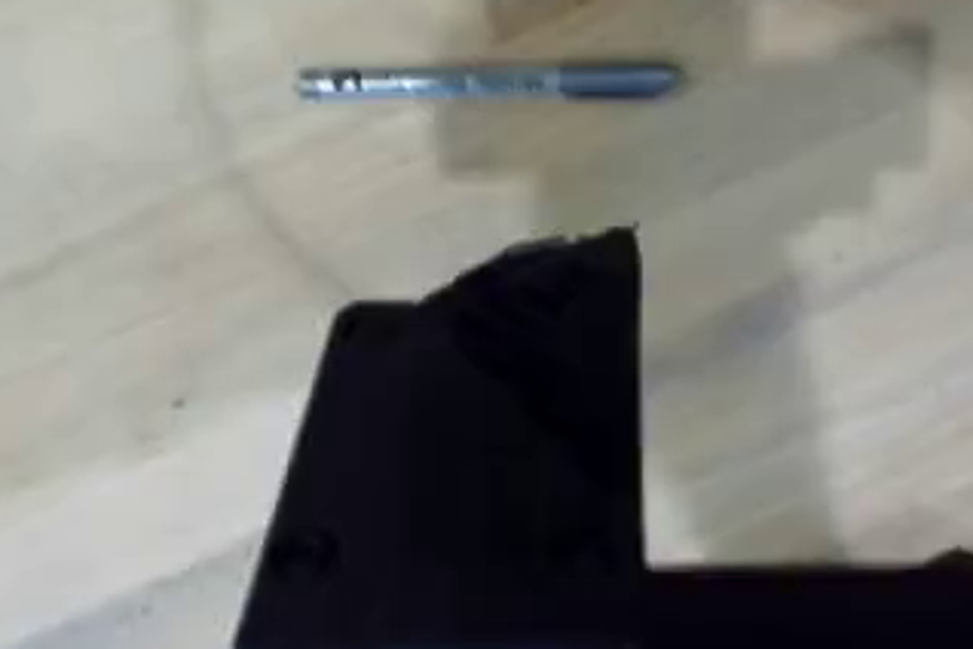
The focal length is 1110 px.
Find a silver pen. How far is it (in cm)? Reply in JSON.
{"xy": [564, 78], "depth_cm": 42.9}
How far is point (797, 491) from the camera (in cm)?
48.1
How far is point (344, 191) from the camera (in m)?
0.433
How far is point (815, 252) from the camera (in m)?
0.460
